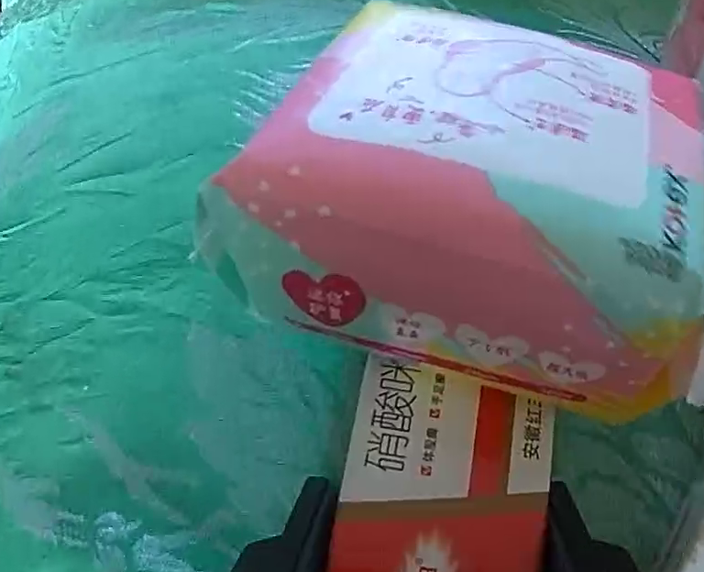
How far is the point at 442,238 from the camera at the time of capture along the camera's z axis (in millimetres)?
74

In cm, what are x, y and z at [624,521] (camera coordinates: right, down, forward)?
(6.4, 5.5, 11.6)

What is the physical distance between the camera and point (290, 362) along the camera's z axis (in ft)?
0.476

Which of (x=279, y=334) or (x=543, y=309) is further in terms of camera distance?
(x=279, y=334)

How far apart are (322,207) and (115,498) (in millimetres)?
99

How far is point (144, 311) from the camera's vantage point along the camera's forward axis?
157 mm

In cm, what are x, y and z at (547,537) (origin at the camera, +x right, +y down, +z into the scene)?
(3.4, 4.4, 8.8)

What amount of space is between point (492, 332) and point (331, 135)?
1.49 inches

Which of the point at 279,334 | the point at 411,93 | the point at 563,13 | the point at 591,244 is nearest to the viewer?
the point at 591,244

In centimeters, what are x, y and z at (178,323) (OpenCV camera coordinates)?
(-4.9, 0.9, 15.4)

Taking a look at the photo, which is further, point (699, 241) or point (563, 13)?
point (563, 13)

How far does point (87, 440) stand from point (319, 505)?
77 mm

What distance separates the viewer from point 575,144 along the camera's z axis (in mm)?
81

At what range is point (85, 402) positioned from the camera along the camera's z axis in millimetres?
144

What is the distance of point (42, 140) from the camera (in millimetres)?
211

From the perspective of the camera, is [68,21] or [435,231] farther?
[68,21]

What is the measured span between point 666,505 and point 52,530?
6.22 inches

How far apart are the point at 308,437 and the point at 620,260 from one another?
8.9 centimetres

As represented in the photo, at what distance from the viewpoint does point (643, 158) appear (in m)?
0.080

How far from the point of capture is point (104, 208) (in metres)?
0.182

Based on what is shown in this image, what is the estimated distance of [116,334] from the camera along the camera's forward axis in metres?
0.155

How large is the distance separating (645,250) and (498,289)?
2.1 centimetres

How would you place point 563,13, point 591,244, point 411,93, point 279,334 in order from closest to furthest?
point 591,244, point 411,93, point 279,334, point 563,13
